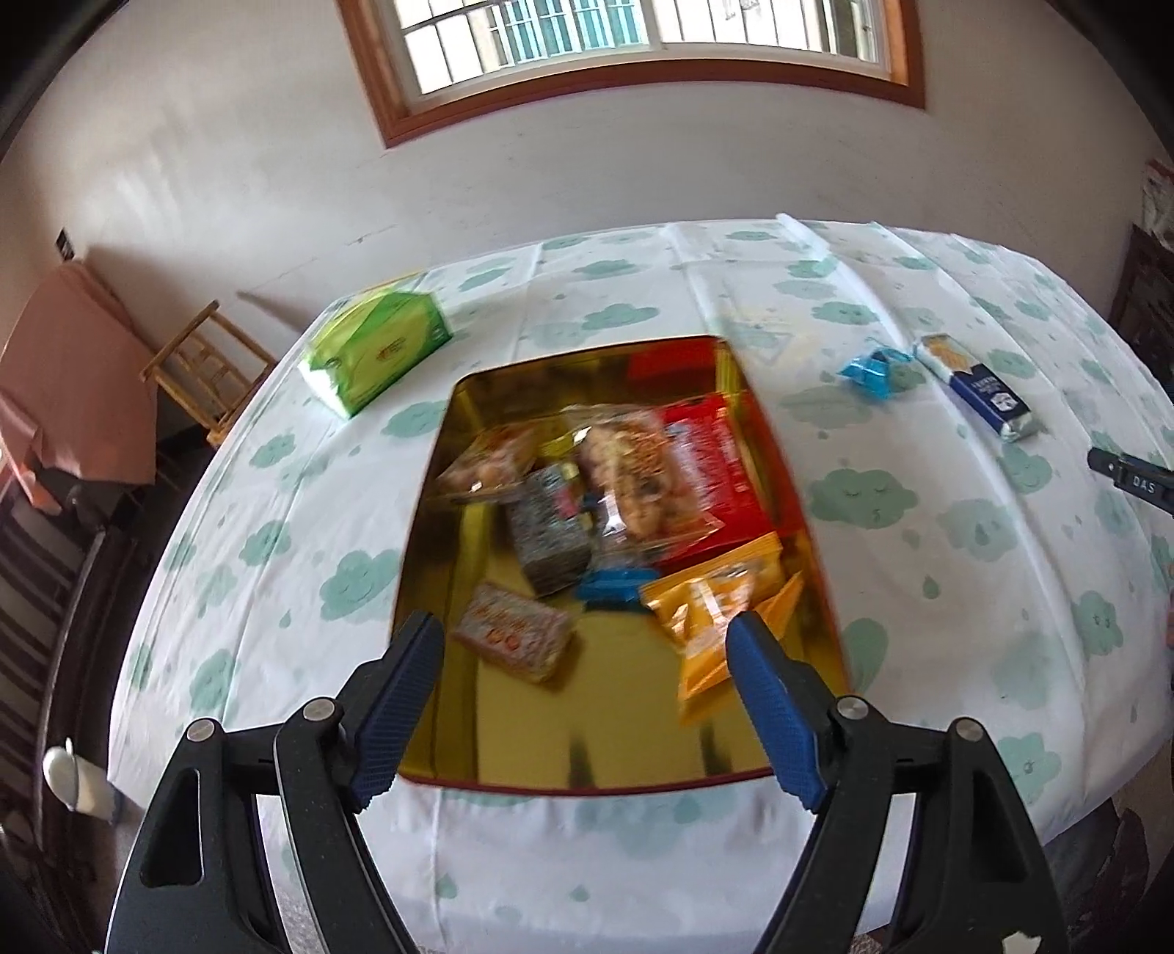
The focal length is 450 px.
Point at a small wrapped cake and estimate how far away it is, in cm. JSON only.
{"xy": [514, 639], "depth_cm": 18.9}
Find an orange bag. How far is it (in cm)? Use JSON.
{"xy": [716, 610], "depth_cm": 17.5}
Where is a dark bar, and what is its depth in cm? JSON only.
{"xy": [547, 533], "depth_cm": 21.6}
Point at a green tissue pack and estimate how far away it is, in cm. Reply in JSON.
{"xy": [378, 346], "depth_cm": 36.4}
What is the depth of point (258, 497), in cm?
33.5
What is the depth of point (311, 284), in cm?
119.9
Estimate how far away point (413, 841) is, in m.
0.155
